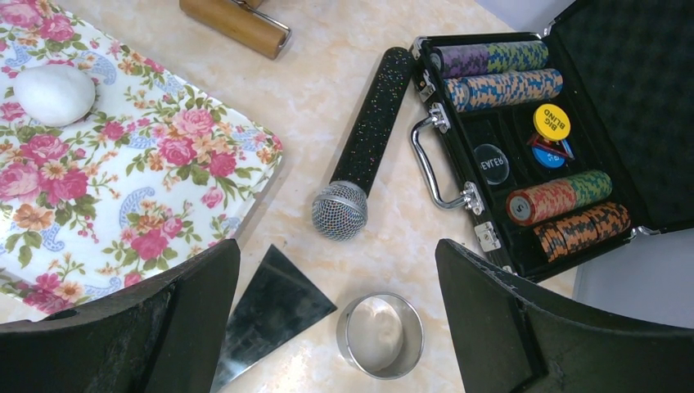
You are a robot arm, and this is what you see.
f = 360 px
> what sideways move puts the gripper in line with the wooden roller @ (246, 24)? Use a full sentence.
The off-center distance of the wooden roller @ (246, 24) from the gripper centerline is 9.7 cm left.
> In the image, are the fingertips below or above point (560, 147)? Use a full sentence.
In the image, the fingertips are below point (560, 147).
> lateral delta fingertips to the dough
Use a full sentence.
Seen from the wrist camera, the dough is offset from the fingertips by 22.9 cm left.
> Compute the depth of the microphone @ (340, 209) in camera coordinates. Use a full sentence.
From the look of it, the microphone is 30.1 cm from the camera.
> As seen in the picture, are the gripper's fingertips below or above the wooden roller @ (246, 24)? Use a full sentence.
In the picture, the gripper's fingertips are below the wooden roller @ (246, 24).
